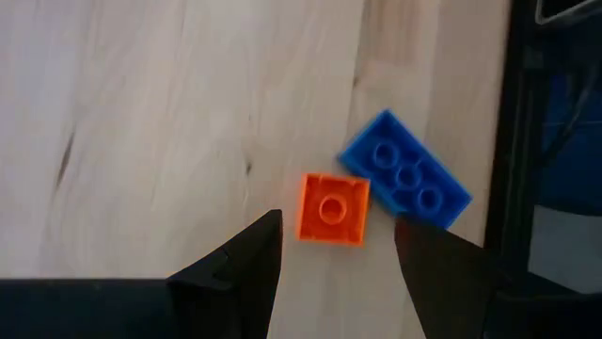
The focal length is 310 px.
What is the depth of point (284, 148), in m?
0.164
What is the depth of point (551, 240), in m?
0.181
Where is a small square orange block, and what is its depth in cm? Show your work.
Location: (333, 202)
Edge pixels: (299, 205), (366, 212)
Size in pixels = sqrt((366 - 299)^2 + (212 - 205)^2) = 67 px
Actual size: about 3.3 cm
Depth = focal length * actual size / size in pixels = 310 * 3.3 / 67 = 15.3 cm
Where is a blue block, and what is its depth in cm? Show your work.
Location: (386, 156)
Edge pixels: (361, 132), (450, 223)
Size in pixels = sqrt((450 - 361)^2 + (223 - 132)^2) = 127 px
Actual size: about 6.4 cm
Depth = focal length * actual size / size in pixels = 310 * 6.4 / 127 = 15.6 cm
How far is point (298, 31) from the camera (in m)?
0.167
